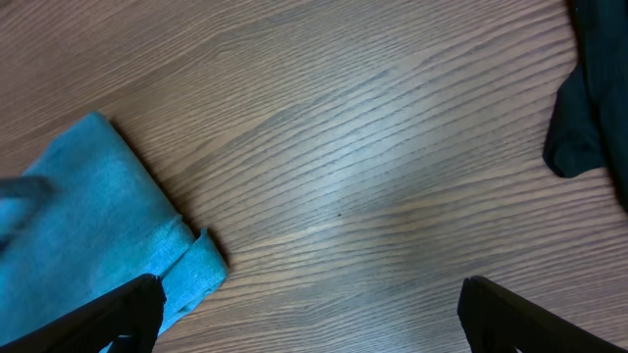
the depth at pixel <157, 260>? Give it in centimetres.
The depth is 31.2 cm.
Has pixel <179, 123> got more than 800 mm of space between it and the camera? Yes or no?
no
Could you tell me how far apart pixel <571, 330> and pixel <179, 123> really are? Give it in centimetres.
35.5 cm or so.
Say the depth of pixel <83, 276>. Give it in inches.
It's roughly 13.0 in from the lens.
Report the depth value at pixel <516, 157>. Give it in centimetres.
27.7 cm from the camera.
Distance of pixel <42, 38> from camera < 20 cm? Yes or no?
no
